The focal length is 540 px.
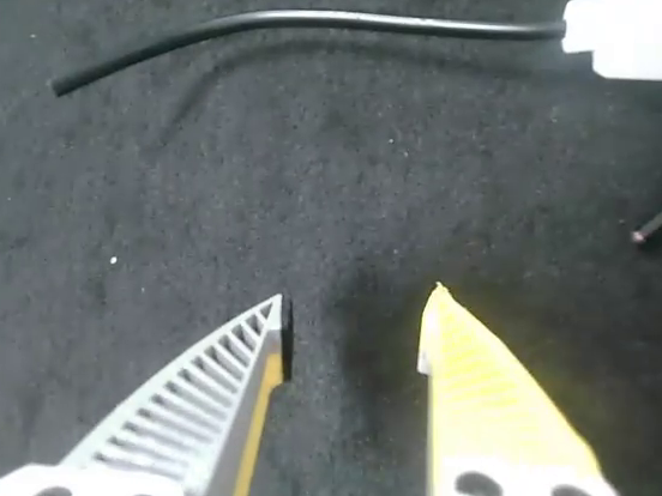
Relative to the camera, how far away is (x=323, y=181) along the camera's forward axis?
143 millimetres

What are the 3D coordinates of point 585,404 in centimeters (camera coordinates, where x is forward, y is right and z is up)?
(12.7, 5.7, -3.5)

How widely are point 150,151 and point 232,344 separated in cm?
7.5

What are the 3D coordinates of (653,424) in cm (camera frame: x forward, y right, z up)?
(12.3, 7.1, -3.9)

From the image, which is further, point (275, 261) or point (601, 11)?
point (275, 261)

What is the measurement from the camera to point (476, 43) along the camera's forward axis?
0.14m

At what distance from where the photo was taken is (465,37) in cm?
13.3

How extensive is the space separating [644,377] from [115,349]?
0.13m

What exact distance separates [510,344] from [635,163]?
1.99 inches

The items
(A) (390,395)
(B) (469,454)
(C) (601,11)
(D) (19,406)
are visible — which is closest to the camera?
(B) (469,454)

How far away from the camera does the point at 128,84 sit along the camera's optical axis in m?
0.16

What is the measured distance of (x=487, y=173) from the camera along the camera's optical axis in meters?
0.13

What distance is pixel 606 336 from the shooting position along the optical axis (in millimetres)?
126

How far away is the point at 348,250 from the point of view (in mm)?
141

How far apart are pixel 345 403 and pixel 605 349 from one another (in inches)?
2.42

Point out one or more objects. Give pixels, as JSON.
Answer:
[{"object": "long wire", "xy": [305, 22]}]

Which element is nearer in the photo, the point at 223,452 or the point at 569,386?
the point at 223,452

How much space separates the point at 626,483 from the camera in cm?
12.4
